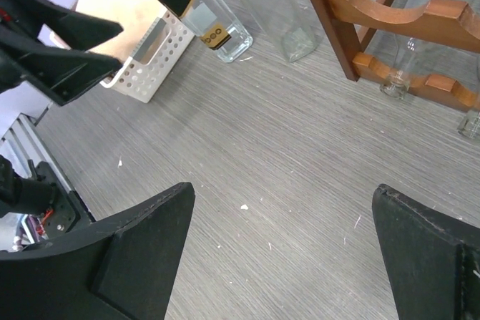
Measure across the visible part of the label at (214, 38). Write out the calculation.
Real size: about 3.9 cm
Edge pixels: (206, 46), (225, 28)
Apparent size = sqrt((225 - 206)^2 + (46 - 28)^2) = 26 px
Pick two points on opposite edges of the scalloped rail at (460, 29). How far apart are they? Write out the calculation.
Real size: about 3.4 cm
Edge pixels: (457, 47), (465, 2)
Apparent size = sqrt((465 - 457)^2 + (47 - 2)^2) = 46 px
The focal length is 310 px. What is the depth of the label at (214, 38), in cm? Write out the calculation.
Distance = focal length * real size / apparent size = 310 * 3.9 / 26 = 46.5 cm
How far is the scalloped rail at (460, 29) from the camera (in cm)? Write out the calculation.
Distance = focal length * real size / apparent size = 310 * 3.4 / 46 = 22.9 cm
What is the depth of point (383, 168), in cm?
36.1
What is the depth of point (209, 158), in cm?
47.1
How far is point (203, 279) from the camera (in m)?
0.412
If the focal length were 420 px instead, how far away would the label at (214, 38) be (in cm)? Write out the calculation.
Distance = focal length * real size / apparent size = 420 * 3.9 / 26 = 63.0 cm
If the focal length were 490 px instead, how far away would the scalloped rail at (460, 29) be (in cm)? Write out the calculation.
Distance = focal length * real size / apparent size = 490 * 3.4 / 46 = 36.2 cm
